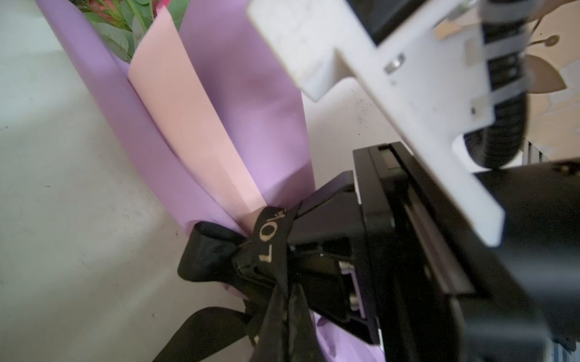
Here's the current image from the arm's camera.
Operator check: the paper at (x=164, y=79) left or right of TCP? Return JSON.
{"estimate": "left"}

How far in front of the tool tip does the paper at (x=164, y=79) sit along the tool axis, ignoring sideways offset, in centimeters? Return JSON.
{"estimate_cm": 4.6}

